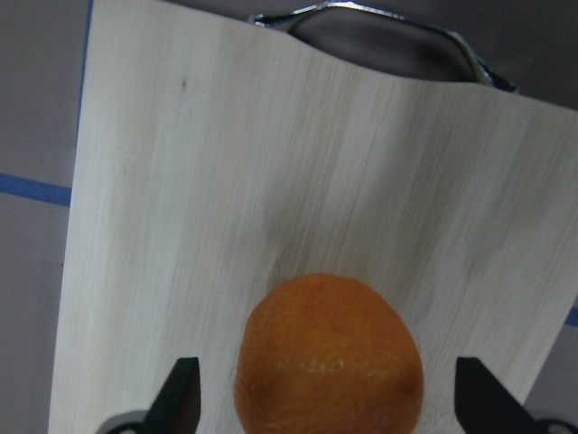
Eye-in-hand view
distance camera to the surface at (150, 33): 0.155 m.
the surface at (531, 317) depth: 0.181 m.
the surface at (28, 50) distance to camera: 0.164 m.
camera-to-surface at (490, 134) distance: 0.158 m.
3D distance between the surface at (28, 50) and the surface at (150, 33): 0.053 m.
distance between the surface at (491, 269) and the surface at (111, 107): 0.169 m.
